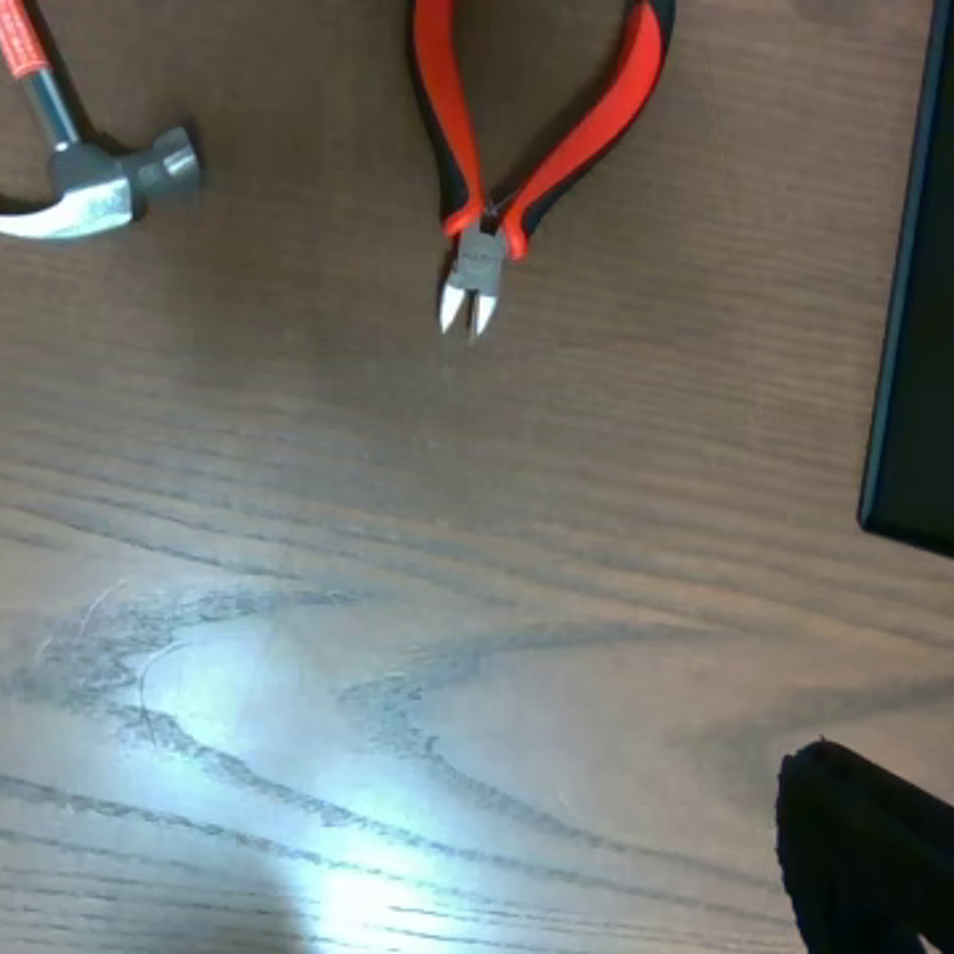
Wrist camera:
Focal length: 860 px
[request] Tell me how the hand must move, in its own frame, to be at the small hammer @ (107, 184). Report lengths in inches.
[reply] Left: 2.7 in / up: 1.7 in / forward: 6.5 in.
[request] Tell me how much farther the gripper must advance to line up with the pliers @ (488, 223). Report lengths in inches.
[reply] Approximately 6.8 in.
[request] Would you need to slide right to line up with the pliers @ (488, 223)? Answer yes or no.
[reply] yes
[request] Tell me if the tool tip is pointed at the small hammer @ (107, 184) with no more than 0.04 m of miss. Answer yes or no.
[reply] no
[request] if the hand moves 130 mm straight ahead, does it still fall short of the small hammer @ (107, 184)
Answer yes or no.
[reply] yes
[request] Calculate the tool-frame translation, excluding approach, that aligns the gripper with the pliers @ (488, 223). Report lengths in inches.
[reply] Right: 1.3 in / up: 1.2 in.
